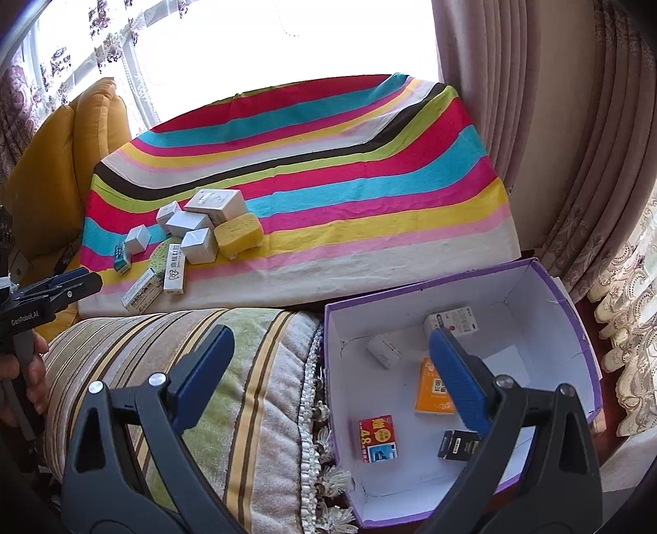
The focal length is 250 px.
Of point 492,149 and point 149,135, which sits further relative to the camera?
point 149,135

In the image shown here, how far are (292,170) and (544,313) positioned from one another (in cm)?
50.7

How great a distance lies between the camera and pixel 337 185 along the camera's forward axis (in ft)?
1.40

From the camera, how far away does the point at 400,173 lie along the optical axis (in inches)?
17.07

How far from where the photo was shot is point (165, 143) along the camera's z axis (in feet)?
1.97

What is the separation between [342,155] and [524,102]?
499mm

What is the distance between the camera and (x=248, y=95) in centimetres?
59.2

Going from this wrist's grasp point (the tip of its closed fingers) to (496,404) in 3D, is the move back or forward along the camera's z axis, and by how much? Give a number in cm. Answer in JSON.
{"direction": "back", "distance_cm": 7.3}

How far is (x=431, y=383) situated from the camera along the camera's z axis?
0.27 metres

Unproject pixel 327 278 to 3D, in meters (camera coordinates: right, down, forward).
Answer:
(-0.005, 0.027, 0.298)

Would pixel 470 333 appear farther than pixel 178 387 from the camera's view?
Yes

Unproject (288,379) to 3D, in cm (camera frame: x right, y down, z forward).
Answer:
(-3.5, 9.8, 18.0)

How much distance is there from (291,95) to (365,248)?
0.54 metres

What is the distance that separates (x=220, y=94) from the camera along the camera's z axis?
2.050ft

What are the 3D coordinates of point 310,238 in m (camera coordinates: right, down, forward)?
(-0.030, -0.023, 0.347)

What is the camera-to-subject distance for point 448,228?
1.083ft

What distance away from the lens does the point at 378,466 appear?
228mm

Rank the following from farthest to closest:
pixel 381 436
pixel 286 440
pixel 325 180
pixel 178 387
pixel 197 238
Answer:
pixel 325 180 > pixel 197 238 > pixel 381 436 > pixel 286 440 > pixel 178 387

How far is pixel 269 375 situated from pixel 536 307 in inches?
13.83

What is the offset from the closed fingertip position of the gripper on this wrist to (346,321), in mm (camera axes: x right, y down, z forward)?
(16, 42, 169)

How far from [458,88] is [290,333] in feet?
1.72

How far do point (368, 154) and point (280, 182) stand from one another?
19.3 cm

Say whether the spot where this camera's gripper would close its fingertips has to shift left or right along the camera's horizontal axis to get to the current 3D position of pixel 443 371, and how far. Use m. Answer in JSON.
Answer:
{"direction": "right", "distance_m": 0.045}

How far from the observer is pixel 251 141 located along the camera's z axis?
0.63 meters

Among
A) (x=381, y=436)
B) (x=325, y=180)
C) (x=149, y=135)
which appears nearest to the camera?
(x=381, y=436)

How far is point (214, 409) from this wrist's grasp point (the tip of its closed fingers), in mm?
101

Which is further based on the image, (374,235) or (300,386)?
(374,235)
